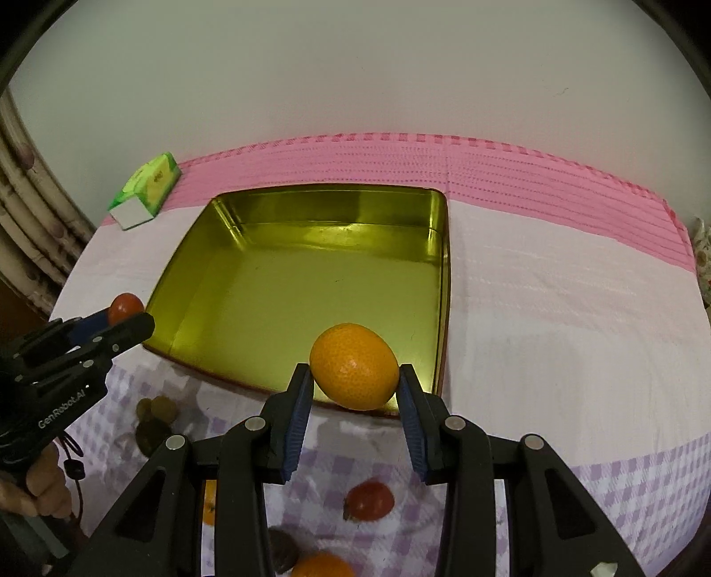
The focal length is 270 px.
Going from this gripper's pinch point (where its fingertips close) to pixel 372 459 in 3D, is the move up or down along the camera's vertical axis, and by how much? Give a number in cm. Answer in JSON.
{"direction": "down", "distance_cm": 6.6}

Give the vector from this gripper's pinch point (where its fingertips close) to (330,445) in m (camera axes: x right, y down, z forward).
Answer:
(-0.017, 0.060, 0.037)

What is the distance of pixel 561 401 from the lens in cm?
15.1

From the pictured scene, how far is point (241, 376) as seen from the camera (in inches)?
7.84

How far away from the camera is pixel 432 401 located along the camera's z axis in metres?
0.09

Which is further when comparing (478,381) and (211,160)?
(211,160)

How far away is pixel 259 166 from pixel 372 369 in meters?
0.38

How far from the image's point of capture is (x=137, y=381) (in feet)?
0.68

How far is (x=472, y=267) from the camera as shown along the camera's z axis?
220 millimetres

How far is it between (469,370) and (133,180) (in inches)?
21.86

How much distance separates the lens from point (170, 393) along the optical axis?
198 millimetres

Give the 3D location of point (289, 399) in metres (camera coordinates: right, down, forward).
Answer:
(-0.023, 0.034, 0.091)

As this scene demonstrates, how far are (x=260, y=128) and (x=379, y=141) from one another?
0.21m

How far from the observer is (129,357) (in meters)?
0.22

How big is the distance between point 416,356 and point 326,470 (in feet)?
0.33

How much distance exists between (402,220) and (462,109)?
0.23 m

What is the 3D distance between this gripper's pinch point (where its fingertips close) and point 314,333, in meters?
0.09

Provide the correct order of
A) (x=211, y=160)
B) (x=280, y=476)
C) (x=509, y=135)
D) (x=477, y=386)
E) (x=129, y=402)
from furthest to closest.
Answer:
(x=211, y=160) > (x=509, y=135) > (x=129, y=402) > (x=477, y=386) > (x=280, y=476)

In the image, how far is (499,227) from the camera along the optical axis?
0.24 meters

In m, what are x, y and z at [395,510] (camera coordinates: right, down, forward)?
(0.027, 0.135, 0.138)

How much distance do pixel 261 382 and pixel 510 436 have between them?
186mm

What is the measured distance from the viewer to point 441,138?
1.083 feet

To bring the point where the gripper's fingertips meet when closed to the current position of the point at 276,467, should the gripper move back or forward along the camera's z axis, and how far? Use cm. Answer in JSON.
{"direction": "back", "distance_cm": 6.6}

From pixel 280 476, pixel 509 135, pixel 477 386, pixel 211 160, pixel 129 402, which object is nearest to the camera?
pixel 280 476

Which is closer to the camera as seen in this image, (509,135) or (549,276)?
(549,276)

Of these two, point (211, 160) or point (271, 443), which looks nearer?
point (271, 443)

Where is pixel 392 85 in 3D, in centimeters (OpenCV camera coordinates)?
(5.3, -29.8, 28.8)
